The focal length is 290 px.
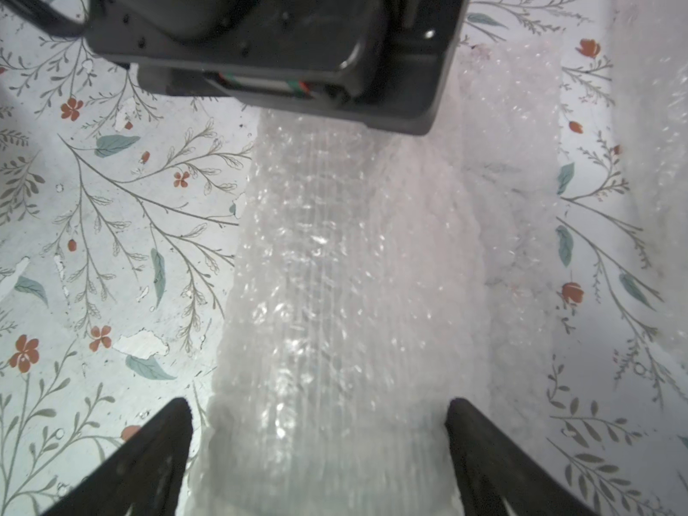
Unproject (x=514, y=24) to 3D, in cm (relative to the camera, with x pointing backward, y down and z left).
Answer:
(-22.6, -16.4, -12.7)

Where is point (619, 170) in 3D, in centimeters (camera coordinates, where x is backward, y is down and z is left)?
(-19.8, -5.2, -17.4)

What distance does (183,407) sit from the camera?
0.289 feet

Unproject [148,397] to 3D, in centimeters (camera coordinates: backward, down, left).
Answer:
(-15.5, 7.4, 11.1)

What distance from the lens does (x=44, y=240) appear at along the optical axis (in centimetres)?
17.5

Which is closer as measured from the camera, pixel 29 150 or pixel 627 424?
pixel 627 424

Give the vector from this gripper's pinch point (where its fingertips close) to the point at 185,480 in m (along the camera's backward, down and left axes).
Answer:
(-0.051, 0.060, 0.076)

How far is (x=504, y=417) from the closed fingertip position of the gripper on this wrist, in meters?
0.12

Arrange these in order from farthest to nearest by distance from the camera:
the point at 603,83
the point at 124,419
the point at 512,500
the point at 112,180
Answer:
1. the point at 603,83
2. the point at 112,180
3. the point at 124,419
4. the point at 512,500

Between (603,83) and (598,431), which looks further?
(603,83)

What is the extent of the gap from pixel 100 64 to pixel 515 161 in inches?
12.50

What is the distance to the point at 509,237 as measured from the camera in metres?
0.18

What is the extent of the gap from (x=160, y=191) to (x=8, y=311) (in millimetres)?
115

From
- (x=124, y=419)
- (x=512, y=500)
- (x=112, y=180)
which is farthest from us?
(x=112, y=180)

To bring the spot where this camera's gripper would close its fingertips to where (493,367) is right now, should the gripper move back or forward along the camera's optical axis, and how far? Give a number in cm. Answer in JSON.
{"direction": "forward", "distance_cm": 7.1}

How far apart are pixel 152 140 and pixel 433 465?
0.24m

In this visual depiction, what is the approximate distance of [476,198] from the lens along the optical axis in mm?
191

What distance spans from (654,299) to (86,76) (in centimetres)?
40.9

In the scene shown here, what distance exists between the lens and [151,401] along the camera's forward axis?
0.15m

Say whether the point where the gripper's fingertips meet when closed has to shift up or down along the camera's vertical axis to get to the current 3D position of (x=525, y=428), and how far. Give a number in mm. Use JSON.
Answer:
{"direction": "down", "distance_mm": 33}

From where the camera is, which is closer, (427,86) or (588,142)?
(427,86)

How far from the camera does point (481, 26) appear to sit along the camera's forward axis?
22.5 cm

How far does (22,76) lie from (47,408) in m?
0.24

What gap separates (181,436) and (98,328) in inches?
4.93

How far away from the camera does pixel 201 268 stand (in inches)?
6.86

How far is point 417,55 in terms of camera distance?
0.08 m

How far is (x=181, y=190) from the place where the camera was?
18.7cm
